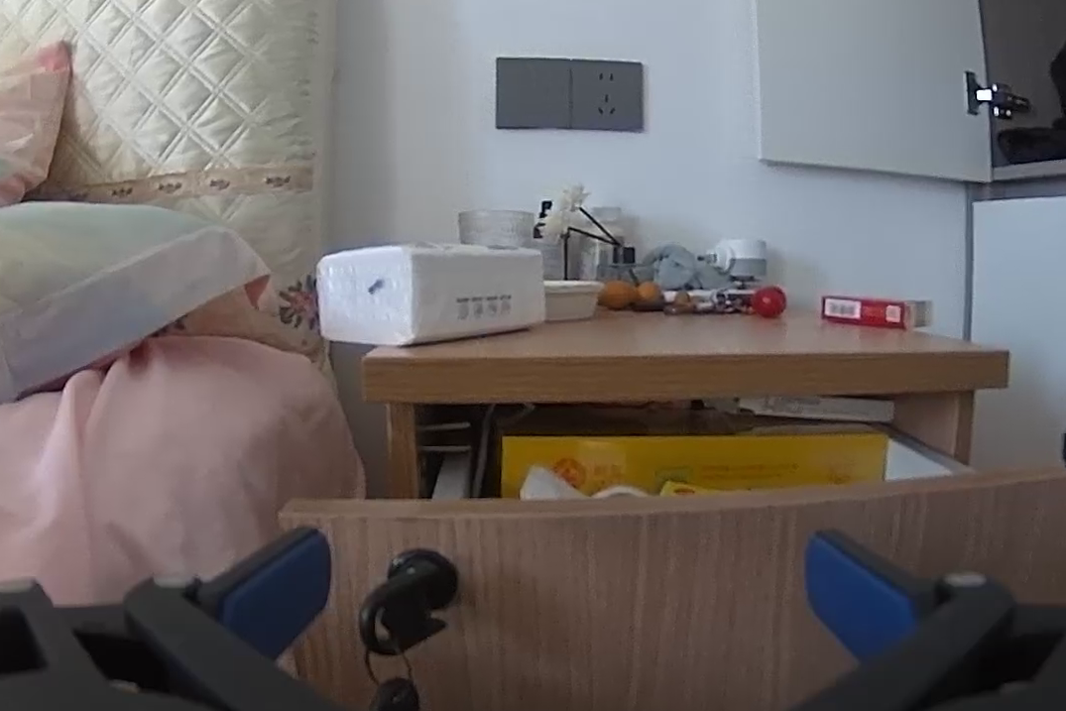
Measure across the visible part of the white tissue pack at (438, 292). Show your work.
Real size ~ 15.7 cm
Opposite edges: (318, 299), (544, 287)
Size in the image = sqrt((544 - 318)**2 + (299 - 287)**2) = 226 px
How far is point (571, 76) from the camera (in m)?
0.81
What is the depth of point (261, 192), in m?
0.65
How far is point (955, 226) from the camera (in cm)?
89.7
